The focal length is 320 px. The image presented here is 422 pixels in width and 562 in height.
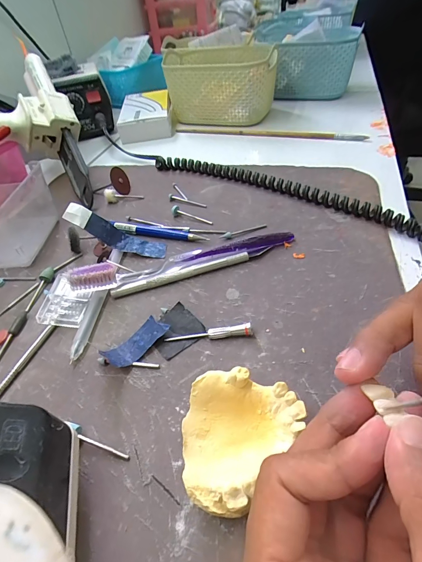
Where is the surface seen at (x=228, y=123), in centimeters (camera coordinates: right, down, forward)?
(2.6, -24.2, 48.6)

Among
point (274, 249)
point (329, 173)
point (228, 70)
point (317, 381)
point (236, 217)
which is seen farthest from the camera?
point (228, 70)

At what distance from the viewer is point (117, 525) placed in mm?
148

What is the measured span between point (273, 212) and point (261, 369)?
6.96 inches

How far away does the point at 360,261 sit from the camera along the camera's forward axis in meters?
0.257

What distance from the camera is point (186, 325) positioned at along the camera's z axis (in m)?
0.224

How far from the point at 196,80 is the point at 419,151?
1039mm

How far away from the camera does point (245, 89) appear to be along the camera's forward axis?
1.442 ft

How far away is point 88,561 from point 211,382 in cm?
9.4

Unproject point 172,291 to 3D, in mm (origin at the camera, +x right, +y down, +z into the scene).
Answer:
(-31, 8, 253)

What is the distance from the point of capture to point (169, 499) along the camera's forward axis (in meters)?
0.153

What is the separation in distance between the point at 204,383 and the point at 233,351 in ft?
0.137

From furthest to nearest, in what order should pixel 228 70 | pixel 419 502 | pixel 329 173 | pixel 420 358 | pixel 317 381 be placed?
pixel 228 70
pixel 329 173
pixel 317 381
pixel 420 358
pixel 419 502

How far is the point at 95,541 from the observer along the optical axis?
0.478ft

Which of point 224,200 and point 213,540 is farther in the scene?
point 224,200

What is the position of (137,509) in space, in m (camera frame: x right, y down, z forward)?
(-0.035, 0.110, 0.152)

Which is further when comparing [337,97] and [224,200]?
[337,97]

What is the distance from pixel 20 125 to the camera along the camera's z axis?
0.347 meters

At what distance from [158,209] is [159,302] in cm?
13.5

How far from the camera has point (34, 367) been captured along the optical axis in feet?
0.705

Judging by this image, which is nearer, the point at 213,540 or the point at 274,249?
the point at 213,540

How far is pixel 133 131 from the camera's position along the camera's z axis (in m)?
0.479

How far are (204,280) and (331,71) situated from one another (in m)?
0.451
